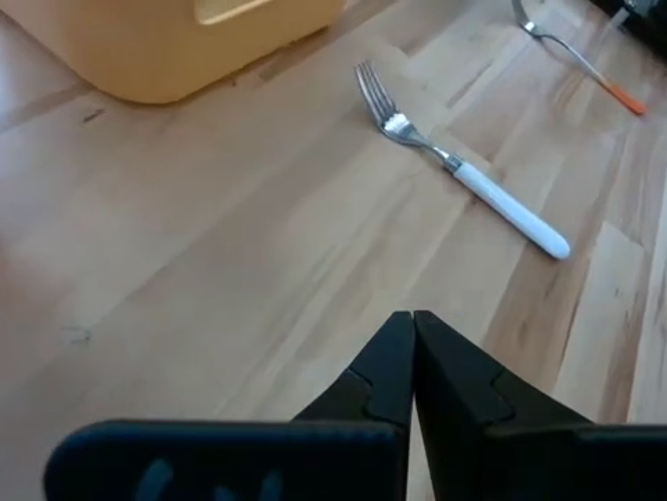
Input: Looking at this photo, what's the depth of point (81,152) (mm)? Just the number.
Output: 206
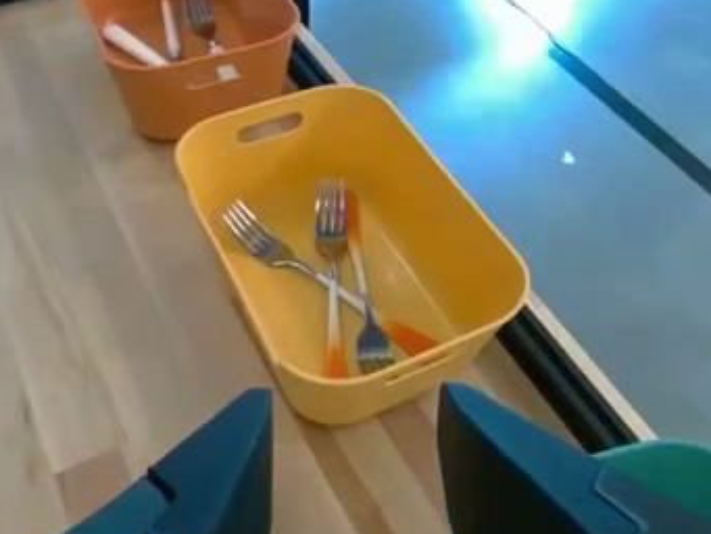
Input: Looking at this photo, what's the depth of point (26,57) (mm)? Just the number.
Output: 571
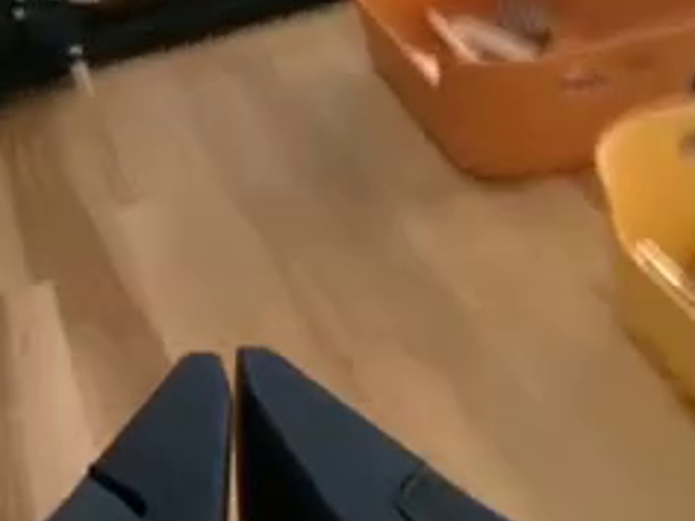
Input: Looking at this photo, what's the depth of point (664,354) (mm)? Just the number.
Output: 409
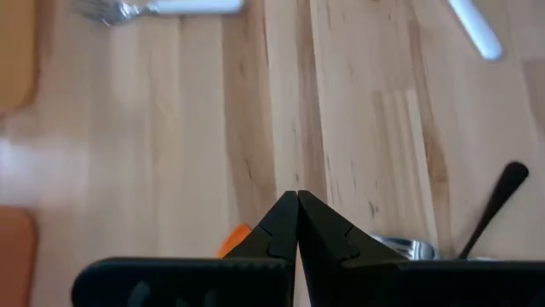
Input: Looking at this photo, what's the depth of point (312,189) (mm)? Just the number.
Output: 241
